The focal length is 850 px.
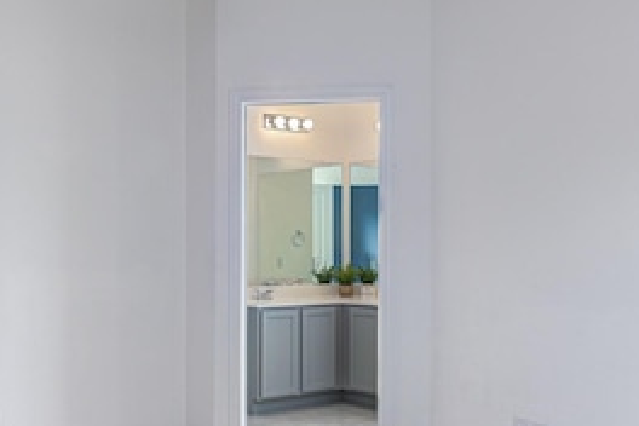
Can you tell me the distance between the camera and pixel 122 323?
4.52 m

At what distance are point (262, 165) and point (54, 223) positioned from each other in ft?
8.11

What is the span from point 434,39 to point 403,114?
40 centimetres

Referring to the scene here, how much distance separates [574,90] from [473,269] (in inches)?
38.0

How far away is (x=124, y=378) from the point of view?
452 centimetres

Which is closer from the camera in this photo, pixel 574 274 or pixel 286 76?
pixel 574 274

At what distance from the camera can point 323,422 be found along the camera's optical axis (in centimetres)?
573

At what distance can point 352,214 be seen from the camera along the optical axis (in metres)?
6.81

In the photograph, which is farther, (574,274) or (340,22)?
(340,22)

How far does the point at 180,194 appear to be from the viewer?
4775 mm

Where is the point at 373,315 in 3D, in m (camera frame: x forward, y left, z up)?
(6.19, -0.39, -0.75)

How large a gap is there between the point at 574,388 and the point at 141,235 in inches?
92.3

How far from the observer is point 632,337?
3515mm

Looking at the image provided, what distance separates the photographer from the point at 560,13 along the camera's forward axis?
150 inches

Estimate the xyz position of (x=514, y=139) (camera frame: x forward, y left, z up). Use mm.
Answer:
(3976, -894, 339)

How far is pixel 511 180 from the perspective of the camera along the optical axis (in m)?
3.98

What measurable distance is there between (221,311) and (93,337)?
0.68m

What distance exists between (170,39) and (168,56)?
0.32 ft

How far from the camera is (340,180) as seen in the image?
6.84 meters

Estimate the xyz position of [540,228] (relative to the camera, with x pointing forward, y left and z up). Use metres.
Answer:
(3.86, -0.99, -0.07)

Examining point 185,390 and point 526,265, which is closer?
point 526,265
